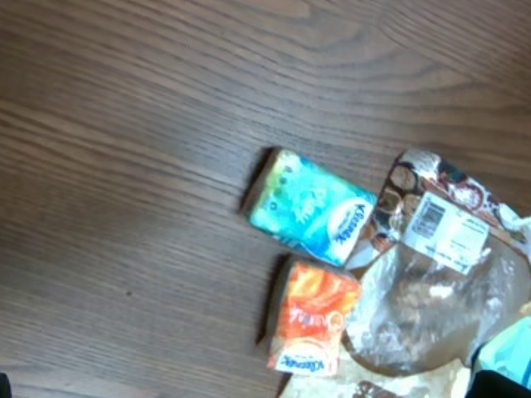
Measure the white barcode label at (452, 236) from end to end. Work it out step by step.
Real size ≈ 5.2 cm
Endpoints: (412, 215), (481, 252)
Size in the image = sqrt((481 - 412)^2 + (252 - 215)^2) = 78 px
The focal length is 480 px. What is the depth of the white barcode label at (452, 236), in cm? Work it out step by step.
Distance from the camera = focal length * real size / size in the image = 480 * 5.2 / 78 = 32.0 cm
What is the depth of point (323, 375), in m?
0.327
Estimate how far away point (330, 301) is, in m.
0.325
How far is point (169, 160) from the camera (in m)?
0.313
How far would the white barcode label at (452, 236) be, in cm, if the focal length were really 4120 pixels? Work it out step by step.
Distance from the camera = focal length * real size / size in the image = 4120 * 5.2 / 78 = 274.7 cm
